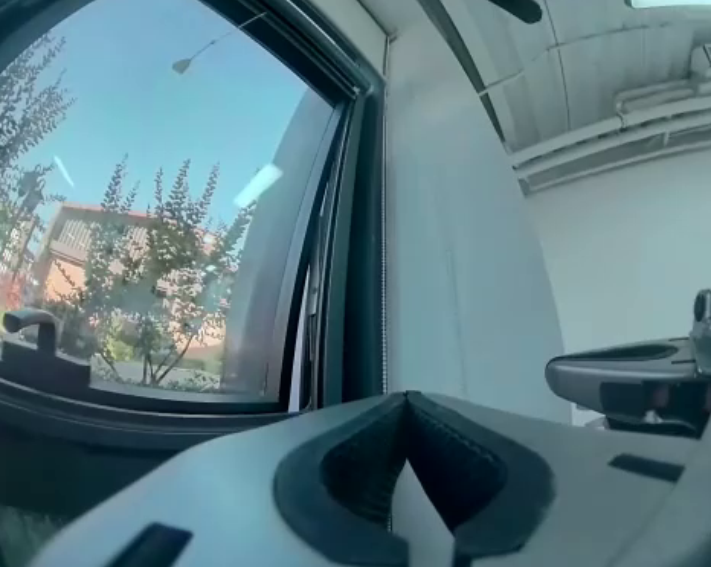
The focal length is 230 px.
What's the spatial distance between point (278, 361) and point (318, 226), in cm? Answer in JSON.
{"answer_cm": 24.2}

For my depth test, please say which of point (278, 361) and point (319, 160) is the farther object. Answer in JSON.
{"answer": "point (319, 160)"}

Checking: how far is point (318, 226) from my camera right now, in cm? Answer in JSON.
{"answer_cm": 42.1}

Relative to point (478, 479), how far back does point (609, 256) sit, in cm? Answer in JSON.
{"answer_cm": 89.9}

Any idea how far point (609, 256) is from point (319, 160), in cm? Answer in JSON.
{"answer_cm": 179.7}

